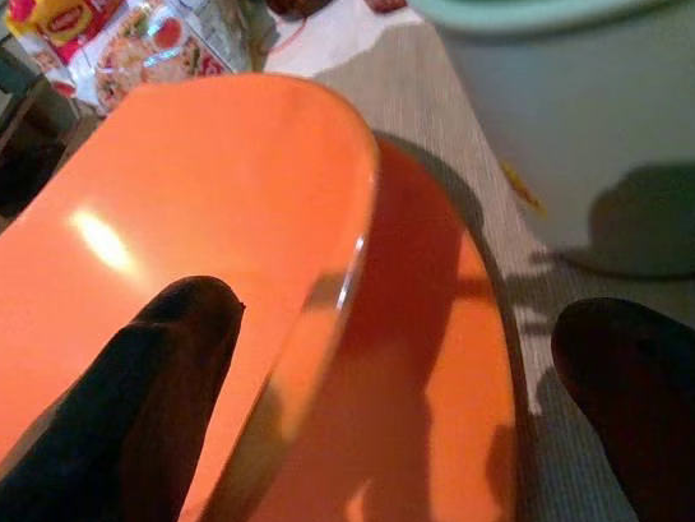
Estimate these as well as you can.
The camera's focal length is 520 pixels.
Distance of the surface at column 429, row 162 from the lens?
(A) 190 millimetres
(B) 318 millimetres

(A)

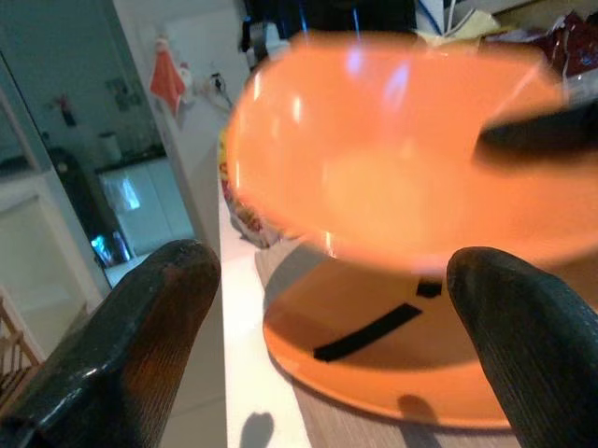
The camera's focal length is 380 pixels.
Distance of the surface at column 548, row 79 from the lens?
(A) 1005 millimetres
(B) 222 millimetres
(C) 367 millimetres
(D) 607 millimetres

(B)

